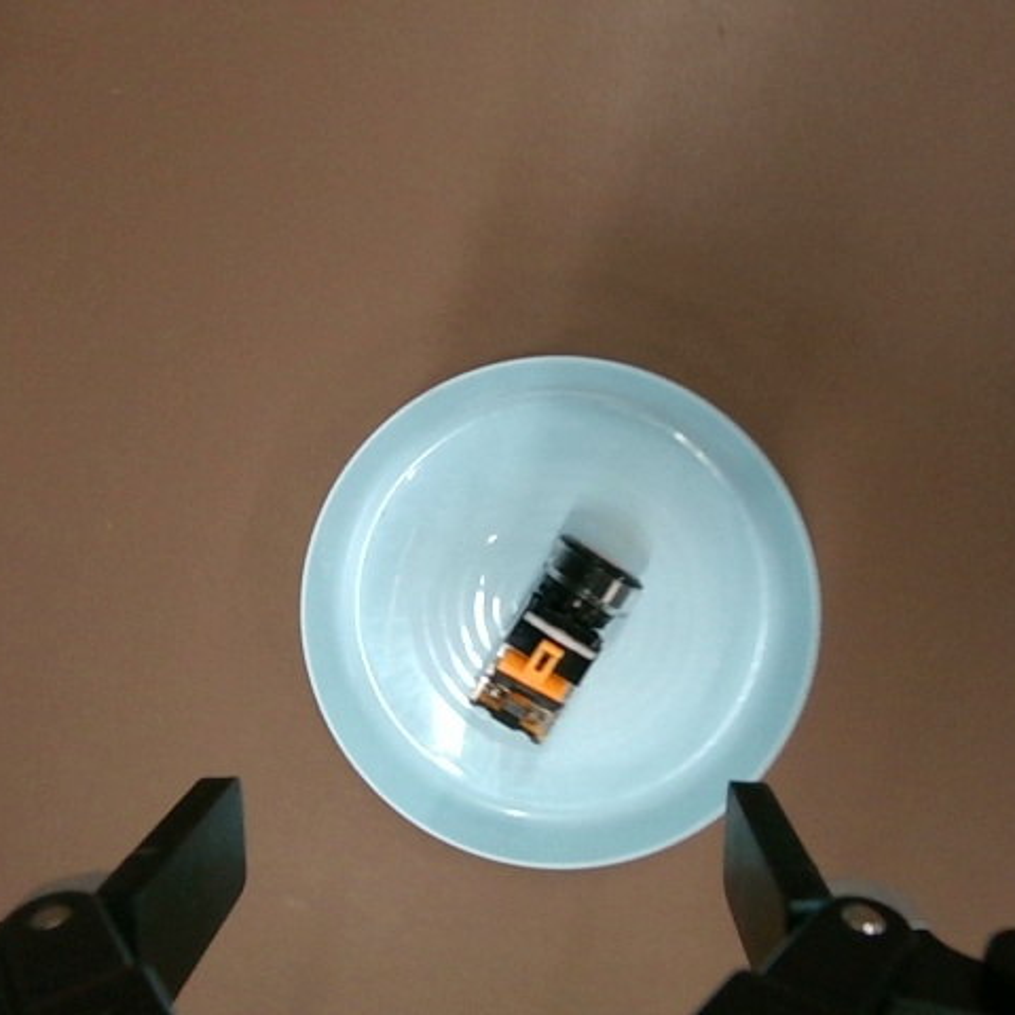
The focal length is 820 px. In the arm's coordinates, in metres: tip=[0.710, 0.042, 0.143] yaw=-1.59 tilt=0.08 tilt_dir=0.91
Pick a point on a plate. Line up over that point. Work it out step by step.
Plate: pixel (383, 720)
Spot straight below the gripper: (528, 688)
Gap right in the image ≈ -0.057 m
Gap up in the image ≈ -0.019 m
Image right, in the arm's axes = (cos(yaw), sin(yaw)) = (cos(-1.59), sin(-1.59)) = (-0.019, -1.000)
Image up, in the arm's axes = (-sin(yaw), cos(yaw)) = (1.000, -0.019)
Move = gap right * image right + gap up * image up = -0.057 * (-0.019, -1.000) + (-0.019) * (1.000, -0.019) = (-0.018, 0.057) m
New position = tip + move = (0.710, 0.042) + (-0.018, 0.057) = (0.692, 0.099) m
Length of the move = sqrt((-0.018)^2 + 0.057^2) = 0.060 m
Already lined up (within 0.02 m)? 0.060 >= 0.02, so no
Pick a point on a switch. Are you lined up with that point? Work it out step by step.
Switch: pixel (559, 639)
Spot straight below the gripper: (528, 688)
Gap right in the image ≈ 0.011 m
Gap up in the image ≈ 0.016 m
Image right, in the arm's axes = (cos(yaw), sin(yaw)) = (cos(-1.59), sin(-1.59)) = (-0.019, -1.000)
Image up, in the arm's axes = (-sin(yaw), cos(yaw)) = (1.000, -0.019)
Move = gap right * image right + gap up * image up = 0.011 * (-0.019, -1.000) + 0.016 * (1.000, -0.019) = (0.016, -0.011) m
New position = tip + move = (0.710, 0.042) + (0.016, -0.011) = (0.726, 0.031) m
Length of the move = sqrt(0.016^2 + (-0.011)^2) = 0.019 m
Lined up (within 0.02 m)? 0.019 < 0.02, so yes
